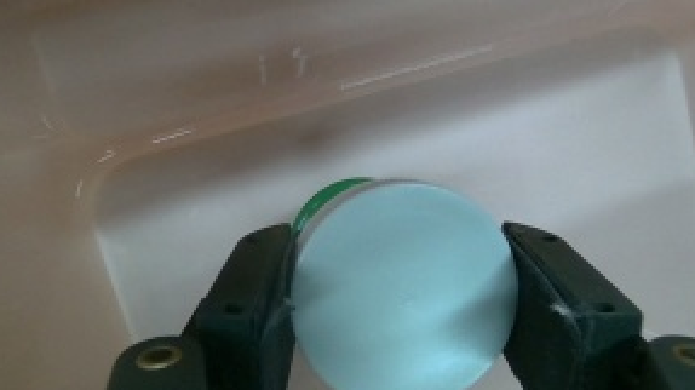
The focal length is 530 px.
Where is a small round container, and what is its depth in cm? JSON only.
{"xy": [405, 277], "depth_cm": 9.0}
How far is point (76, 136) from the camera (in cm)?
15.5
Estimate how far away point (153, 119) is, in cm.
15.8
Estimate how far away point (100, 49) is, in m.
0.152
